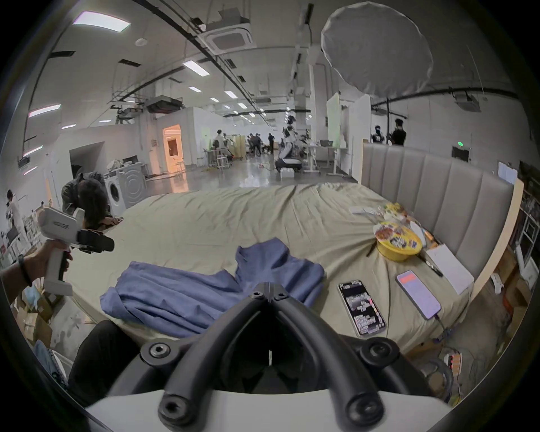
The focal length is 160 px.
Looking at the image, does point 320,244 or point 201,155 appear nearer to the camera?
point 320,244

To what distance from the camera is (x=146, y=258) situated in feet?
1.511

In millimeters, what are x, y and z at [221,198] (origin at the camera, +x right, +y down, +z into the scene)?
(-317, -118, 1012)

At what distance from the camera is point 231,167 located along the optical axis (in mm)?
5663

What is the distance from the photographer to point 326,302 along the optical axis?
0.318 metres

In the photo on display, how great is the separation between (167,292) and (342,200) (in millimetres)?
911

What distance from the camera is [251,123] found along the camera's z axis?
6554mm

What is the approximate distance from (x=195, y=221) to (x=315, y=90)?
6420 millimetres

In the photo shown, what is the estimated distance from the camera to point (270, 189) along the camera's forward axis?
3.660 feet

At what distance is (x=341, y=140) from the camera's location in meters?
3.324

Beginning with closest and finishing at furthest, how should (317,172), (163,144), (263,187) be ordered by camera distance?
(263,187) → (317,172) → (163,144)

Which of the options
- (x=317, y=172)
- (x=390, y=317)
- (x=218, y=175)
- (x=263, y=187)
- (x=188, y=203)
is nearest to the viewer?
(x=390, y=317)

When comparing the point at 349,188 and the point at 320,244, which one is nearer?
the point at 320,244

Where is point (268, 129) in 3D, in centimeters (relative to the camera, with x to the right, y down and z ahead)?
(-7.6, -398.4, 663.4)

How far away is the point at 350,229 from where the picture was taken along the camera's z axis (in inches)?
23.02

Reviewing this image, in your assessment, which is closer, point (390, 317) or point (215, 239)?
point (390, 317)

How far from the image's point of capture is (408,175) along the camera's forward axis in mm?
605

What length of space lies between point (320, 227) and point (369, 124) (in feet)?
8.476

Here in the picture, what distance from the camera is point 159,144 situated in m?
6.012

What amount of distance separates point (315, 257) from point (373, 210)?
1.567ft

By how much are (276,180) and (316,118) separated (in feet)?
11.769

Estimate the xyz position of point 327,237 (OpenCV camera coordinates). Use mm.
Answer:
(210, 77, 554)

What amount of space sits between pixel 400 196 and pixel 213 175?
192.09 inches
